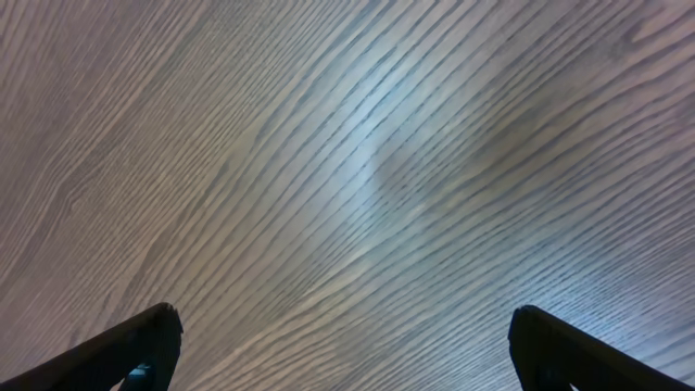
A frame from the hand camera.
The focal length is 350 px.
**Is the point at [430, 70] or the point at [199, 50] the nearer one? Answer in JSON.**
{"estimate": "point at [430, 70]"}

**For this image, determine the depth of the point at [509, 365]. I need it in inches. Answer in JSON.**
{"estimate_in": 9.9}

**What distance is the point at [483, 323] from the camera at in inches? Answer in JSON.**
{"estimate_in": 9.8}

**Give me the depth of the point at [443, 345]. I need it in inches. Answer in JSON.**
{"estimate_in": 10.3}

**Is it more than 20 inches from the camera to the point at [231, 137]? Answer in JSON.**
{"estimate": false}

